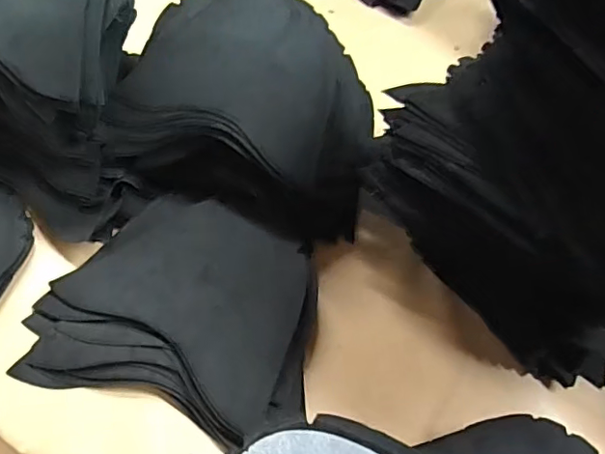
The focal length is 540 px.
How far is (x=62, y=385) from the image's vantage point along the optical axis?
1.587 ft

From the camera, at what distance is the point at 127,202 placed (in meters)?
0.604

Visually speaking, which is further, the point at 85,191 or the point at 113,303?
the point at 85,191

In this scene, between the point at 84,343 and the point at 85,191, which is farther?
the point at 85,191

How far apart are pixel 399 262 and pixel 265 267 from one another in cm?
17.6

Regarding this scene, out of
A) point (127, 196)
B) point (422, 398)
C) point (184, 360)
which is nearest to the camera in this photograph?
point (184, 360)

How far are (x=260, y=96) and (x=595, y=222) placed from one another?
331 millimetres

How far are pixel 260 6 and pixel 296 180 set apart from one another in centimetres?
21.4

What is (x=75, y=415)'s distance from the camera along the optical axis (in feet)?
1.539

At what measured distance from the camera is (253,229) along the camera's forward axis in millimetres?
592

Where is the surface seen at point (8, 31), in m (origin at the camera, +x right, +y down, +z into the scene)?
(-0.315, -0.209, 0.555)

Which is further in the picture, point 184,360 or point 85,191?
point 85,191

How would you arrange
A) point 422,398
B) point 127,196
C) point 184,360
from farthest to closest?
point 127,196
point 422,398
point 184,360

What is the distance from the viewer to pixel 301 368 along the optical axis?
535mm

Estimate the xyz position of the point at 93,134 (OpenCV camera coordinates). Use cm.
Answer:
(-24.2, -10.6, 60.5)

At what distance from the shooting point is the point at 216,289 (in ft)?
1.777

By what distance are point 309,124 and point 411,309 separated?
0.762 feet

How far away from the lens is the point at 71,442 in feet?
1.492

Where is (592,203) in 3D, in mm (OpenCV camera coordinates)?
(204, -15, 427)

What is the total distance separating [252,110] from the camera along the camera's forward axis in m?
0.586

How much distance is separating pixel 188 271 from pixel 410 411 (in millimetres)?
259

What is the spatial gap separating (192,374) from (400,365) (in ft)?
0.712

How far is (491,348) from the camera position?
607 mm
